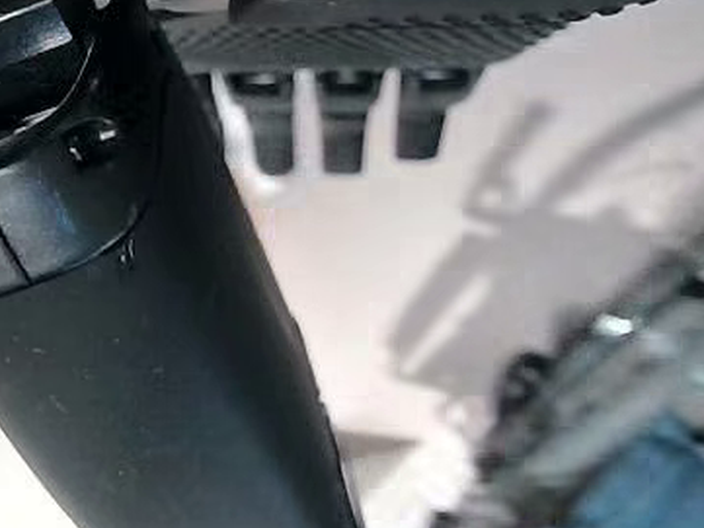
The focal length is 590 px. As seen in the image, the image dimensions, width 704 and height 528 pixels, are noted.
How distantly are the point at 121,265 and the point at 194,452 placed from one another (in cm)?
3.0

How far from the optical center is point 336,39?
82 mm

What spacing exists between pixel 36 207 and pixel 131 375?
0.078 ft

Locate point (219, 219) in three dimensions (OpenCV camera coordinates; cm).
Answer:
(-1.7, -0.6, 7.3)

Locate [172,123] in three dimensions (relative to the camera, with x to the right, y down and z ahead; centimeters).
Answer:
(-2.0, -1.6, 6.4)

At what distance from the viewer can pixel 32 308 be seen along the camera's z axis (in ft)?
0.20

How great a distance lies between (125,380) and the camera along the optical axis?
0.07 metres

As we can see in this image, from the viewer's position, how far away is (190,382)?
7.2 cm

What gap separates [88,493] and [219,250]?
0.04m

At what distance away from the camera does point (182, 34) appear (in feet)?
0.26

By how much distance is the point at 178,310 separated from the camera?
0.223 feet

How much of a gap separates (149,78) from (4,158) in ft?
0.06

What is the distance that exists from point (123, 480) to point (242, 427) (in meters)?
0.02

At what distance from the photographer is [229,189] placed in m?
0.08

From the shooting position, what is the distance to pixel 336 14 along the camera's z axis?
0.07 meters

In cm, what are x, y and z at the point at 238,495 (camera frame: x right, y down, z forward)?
(-1.6, 3.4, 8.4)

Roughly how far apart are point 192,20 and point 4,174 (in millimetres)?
33

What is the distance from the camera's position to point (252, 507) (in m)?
0.09
